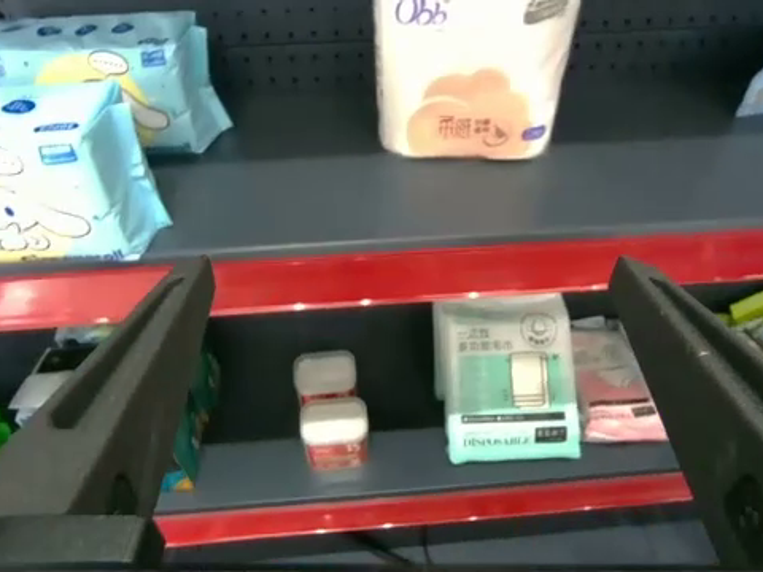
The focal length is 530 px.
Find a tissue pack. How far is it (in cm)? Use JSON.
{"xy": [11, 181], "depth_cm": 32.8}
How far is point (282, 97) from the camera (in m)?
0.579
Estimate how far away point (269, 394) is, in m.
0.759
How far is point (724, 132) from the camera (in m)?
0.498
